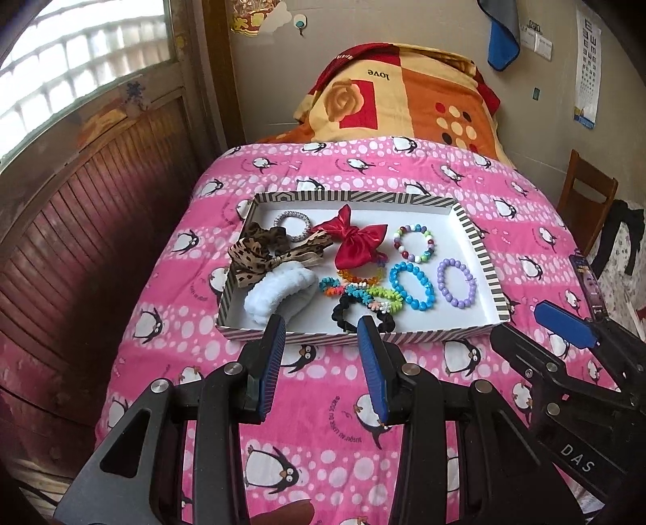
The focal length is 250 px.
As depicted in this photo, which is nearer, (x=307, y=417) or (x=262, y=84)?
(x=307, y=417)

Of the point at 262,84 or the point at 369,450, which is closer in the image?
the point at 369,450

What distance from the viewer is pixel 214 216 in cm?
37.7

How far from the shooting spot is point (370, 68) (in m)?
0.48

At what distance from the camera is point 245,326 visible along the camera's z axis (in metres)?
0.26

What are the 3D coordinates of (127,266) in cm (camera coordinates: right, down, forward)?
(-38.3, 0.5, 38.9)

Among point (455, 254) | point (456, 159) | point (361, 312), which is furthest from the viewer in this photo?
point (456, 159)

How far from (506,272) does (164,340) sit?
1.606 ft

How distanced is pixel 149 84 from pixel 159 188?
24.8 cm

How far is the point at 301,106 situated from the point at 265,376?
0.76 meters

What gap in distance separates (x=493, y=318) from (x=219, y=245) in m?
0.39

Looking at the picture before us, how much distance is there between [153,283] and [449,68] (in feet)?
2.79

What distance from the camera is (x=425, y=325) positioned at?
0.26 metres

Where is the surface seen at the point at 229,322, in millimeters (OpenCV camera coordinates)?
(-99, 64, 257)

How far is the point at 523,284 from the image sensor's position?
28.9cm

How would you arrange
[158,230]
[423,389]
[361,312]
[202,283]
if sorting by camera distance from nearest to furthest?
[423,389], [361,312], [202,283], [158,230]

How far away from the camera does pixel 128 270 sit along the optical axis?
1.287ft

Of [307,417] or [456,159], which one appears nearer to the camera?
[307,417]

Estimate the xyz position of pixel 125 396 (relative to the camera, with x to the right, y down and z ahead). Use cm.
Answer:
(-23.5, 16.0, 20.0)

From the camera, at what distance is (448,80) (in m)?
0.47

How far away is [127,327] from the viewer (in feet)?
0.86

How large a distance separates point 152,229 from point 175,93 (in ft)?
1.10

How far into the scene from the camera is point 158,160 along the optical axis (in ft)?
1.44
